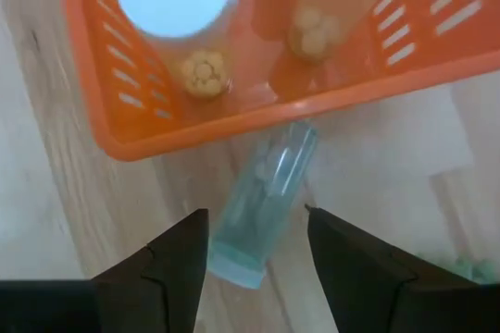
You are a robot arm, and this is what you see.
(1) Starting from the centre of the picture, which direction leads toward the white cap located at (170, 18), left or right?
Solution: Left
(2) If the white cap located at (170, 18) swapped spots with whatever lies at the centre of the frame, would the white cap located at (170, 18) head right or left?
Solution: Right
